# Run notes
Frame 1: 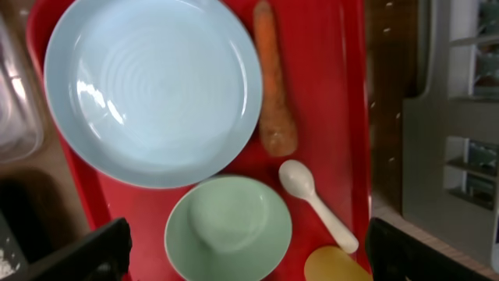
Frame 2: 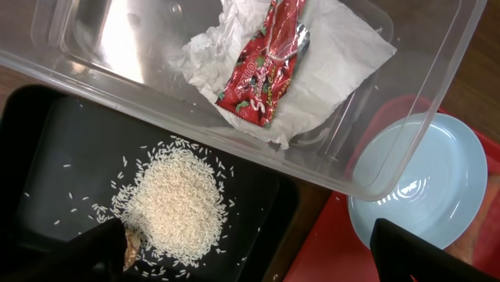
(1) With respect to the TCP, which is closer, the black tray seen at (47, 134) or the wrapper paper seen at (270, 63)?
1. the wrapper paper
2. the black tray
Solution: 1. the wrapper paper
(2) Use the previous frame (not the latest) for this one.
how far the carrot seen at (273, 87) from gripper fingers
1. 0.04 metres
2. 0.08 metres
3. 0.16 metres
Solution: 3. 0.16 metres
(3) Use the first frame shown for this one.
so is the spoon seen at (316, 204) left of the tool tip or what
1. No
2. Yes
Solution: 1. No
